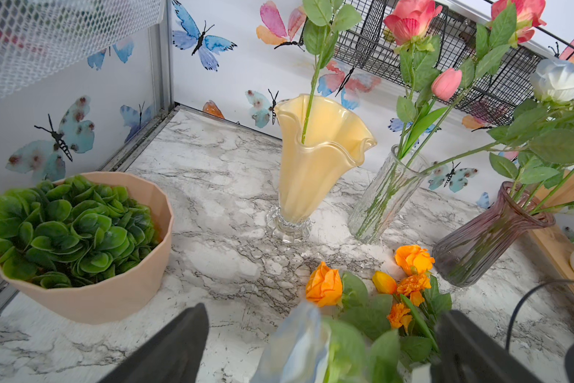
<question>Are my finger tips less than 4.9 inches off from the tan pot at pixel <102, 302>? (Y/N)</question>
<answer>N</answer>
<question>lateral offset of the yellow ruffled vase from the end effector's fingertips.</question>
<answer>0.2 inches left</answer>
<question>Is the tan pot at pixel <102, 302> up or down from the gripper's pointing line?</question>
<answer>Down</answer>
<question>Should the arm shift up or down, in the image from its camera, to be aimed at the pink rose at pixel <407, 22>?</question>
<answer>Up</answer>
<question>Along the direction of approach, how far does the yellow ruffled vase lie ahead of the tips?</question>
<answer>Approx. 9.1 inches</answer>
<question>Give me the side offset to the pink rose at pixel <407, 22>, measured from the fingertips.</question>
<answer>5.1 inches right</answer>
